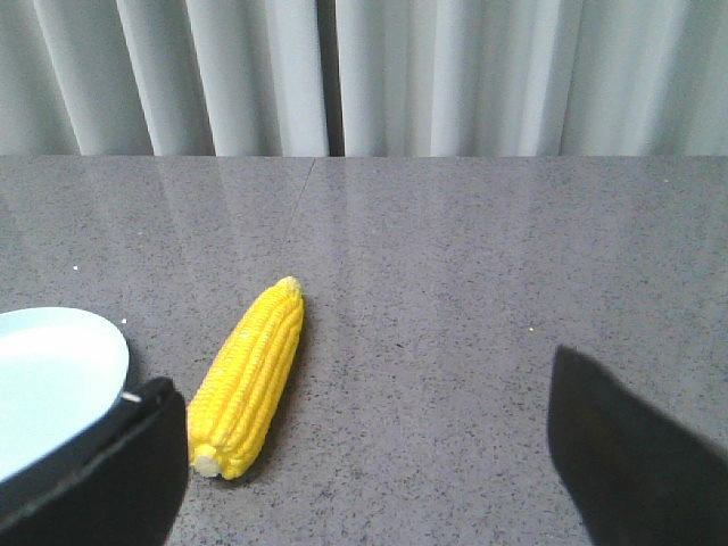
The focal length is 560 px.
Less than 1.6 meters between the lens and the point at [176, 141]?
yes
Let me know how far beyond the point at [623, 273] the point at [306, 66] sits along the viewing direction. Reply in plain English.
0.187 meters behind.
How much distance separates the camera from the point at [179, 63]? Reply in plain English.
The point at [179, 63] sits about 0.725 meters away.
